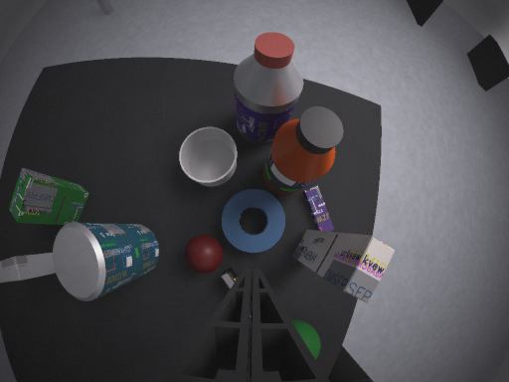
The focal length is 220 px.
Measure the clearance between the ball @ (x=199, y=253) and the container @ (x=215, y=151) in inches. 2
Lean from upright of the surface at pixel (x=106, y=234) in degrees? 0
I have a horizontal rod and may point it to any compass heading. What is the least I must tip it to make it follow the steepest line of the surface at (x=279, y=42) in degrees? 0
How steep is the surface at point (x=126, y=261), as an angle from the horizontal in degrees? 90
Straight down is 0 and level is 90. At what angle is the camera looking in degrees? 9
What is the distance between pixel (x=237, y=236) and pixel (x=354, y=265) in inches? 6
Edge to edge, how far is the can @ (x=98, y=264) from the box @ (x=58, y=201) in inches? 3
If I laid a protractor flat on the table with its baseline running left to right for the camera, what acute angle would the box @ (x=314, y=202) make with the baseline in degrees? 69
